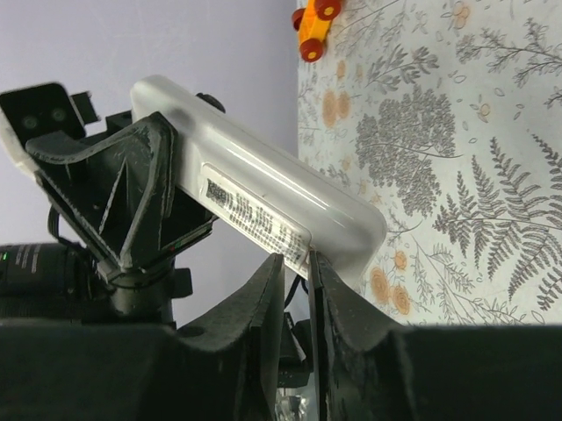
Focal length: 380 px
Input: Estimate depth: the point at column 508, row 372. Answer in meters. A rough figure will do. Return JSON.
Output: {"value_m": 0.03}
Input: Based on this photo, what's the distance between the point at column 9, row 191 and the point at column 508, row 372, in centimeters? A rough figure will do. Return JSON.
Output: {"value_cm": 72}
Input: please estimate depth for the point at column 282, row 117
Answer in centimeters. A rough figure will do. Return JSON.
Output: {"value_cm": 68}
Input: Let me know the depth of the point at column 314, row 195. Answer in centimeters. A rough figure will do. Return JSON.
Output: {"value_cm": 15}
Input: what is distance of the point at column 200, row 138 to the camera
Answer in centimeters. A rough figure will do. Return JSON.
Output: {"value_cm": 16}
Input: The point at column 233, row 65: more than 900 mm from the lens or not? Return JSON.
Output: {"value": false}
